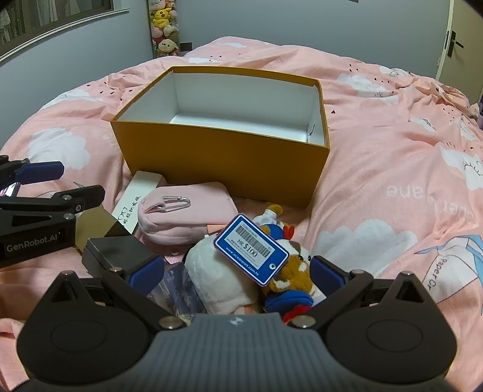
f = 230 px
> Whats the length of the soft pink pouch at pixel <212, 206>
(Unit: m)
Around 0.119 metres long.
